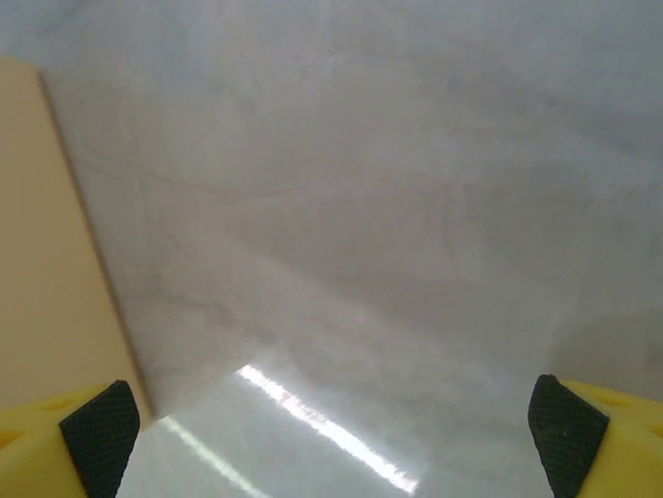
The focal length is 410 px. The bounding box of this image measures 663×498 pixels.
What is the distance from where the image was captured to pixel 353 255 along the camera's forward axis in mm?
118

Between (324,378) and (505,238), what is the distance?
0.07 metres

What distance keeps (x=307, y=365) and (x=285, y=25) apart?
0.339ft

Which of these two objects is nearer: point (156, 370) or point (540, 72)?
point (540, 72)

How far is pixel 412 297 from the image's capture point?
0.368ft

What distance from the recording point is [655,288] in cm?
9.0

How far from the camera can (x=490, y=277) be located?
10.4 centimetres

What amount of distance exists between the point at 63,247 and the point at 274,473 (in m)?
0.11

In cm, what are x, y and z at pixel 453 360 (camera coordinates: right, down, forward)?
(3.4, 3.0, 11.0)

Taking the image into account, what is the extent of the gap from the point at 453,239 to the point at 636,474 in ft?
0.20

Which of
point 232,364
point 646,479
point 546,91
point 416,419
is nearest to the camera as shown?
point 646,479

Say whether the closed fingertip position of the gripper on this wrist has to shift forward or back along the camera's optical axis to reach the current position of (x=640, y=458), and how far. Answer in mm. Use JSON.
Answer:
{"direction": "back", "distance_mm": 31}

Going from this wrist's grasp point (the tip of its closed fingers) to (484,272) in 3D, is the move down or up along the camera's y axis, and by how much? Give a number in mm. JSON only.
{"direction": "up", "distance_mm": 29}

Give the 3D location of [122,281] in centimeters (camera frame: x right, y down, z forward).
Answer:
(-8.0, 1.2, 15.9)

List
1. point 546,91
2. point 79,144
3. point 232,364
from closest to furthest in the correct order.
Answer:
point 546,91
point 232,364
point 79,144

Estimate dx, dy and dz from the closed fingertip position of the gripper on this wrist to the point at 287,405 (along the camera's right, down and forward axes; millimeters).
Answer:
(-14, 16, 40)

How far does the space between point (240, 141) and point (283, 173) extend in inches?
0.74

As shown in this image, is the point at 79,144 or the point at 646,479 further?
the point at 79,144

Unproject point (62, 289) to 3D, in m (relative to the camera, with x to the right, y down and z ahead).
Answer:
(-0.097, 0.015, 0.148)

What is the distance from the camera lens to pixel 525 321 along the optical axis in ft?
0.33

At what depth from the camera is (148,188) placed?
0.485 ft

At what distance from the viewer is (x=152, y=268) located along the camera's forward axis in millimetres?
151

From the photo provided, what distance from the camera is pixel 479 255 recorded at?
0.10 metres

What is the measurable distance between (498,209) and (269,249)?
6.8 centimetres

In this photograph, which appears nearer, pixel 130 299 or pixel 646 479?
pixel 646 479

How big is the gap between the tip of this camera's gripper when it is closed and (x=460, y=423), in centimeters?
4.1

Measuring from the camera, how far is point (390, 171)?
11.1cm
